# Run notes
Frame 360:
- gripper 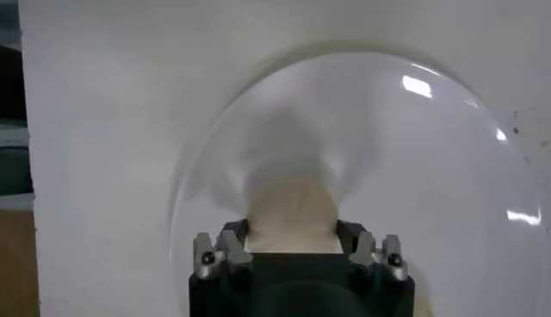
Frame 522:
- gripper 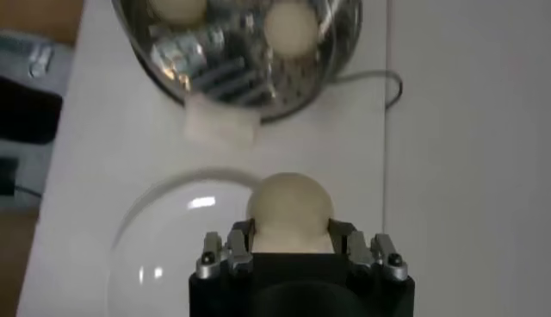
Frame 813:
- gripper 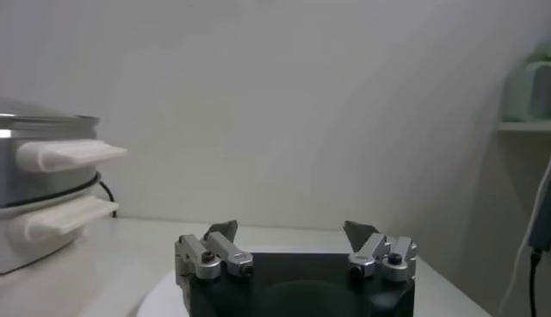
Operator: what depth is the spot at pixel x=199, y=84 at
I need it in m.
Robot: 0.592
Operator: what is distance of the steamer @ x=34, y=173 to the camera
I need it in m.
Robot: 0.237
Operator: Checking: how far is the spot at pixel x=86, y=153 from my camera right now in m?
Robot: 0.248
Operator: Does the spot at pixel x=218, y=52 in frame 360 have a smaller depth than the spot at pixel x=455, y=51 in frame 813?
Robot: Yep
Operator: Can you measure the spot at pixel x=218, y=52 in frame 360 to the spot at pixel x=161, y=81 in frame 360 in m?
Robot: 0.056
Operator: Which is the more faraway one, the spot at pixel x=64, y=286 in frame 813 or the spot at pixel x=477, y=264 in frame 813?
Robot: spot at pixel x=477, y=264 in frame 813
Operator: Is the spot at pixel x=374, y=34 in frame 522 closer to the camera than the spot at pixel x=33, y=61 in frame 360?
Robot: Nope
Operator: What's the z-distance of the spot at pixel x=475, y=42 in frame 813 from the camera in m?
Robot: 0.622
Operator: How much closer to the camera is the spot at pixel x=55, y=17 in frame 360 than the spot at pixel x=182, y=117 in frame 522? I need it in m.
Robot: 0.256
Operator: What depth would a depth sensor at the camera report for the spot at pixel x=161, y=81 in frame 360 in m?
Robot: 0.247
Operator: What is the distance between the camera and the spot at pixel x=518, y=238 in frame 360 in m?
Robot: 0.260
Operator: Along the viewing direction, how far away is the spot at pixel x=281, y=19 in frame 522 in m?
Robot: 0.370
